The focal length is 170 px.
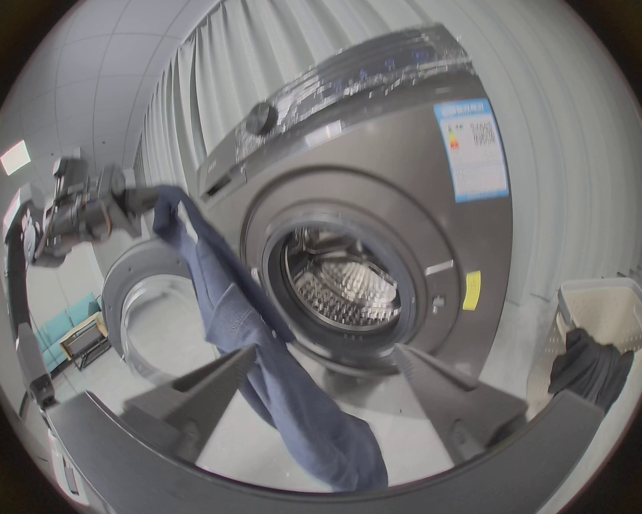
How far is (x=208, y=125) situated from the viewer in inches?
36.77

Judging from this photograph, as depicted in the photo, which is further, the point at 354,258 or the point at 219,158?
the point at 354,258

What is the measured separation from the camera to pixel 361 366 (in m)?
0.353

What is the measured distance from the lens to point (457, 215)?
0.166 m

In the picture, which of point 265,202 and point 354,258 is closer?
point 265,202

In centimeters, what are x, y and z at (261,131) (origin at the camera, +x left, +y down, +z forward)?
(9.2, -19.0, 22.2)

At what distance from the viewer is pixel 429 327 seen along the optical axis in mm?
239

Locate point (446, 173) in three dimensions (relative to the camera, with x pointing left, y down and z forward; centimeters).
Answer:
(-13.7, -9.1, 15.5)

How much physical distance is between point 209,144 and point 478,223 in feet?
4.899

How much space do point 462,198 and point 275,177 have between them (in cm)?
26.6

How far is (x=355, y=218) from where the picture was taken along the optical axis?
0.238 metres

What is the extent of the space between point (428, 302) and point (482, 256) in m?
0.101

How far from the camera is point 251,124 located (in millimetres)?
229

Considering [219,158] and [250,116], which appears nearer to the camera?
[250,116]

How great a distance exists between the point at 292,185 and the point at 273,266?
19.5cm

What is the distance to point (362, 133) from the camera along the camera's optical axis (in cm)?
17.9

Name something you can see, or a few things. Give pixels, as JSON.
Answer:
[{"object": "basket", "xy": [602, 305]}, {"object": "dark cloth", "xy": [589, 371]}]

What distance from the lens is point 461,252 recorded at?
0.583ft
